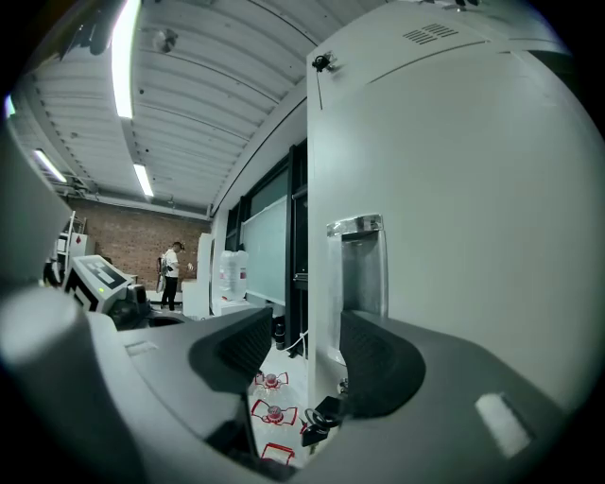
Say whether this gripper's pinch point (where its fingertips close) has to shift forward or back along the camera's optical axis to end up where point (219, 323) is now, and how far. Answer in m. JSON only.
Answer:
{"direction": "back", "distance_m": 0.051}

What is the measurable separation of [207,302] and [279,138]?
3466 mm

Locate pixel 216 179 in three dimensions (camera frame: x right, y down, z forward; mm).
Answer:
(-1832, -1239, 2527)

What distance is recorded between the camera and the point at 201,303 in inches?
102.65

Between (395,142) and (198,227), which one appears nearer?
(395,142)

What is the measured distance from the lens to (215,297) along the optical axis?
2.831m

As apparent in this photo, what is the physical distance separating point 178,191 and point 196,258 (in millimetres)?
1871

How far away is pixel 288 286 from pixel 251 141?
1.942 meters

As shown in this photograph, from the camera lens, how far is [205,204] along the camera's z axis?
357.0cm

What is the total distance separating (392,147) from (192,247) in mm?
4668

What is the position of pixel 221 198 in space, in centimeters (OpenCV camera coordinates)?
(-191.5, -92.7, 293.6)

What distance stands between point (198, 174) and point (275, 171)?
1705 mm

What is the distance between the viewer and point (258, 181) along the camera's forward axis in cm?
227.8

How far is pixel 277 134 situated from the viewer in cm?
140.0

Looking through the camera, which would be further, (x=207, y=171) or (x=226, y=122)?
(x=207, y=171)

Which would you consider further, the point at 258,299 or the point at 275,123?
the point at 258,299

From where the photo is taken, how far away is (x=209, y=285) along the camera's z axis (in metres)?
2.880

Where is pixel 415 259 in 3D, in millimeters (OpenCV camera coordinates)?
(85, 16, 94)

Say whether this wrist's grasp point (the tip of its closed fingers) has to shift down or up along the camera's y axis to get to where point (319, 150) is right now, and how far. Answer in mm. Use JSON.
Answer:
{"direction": "up", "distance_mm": 158}

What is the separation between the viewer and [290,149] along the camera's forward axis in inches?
60.77

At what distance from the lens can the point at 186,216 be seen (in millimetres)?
3400

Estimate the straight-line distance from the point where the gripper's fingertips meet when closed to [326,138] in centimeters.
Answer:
18.0

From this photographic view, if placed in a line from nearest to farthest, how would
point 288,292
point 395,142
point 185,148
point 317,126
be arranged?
point 395,142 → point 317,126 → point 288,292 → point 185,148

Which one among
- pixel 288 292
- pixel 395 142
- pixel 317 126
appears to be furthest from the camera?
pixel 288 292

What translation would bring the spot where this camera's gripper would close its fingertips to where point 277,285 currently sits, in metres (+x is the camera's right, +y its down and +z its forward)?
(-0.303, 0.460, 1.431)

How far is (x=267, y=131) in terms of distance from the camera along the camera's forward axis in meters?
1.427

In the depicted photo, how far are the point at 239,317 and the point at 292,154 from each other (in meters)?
1.762
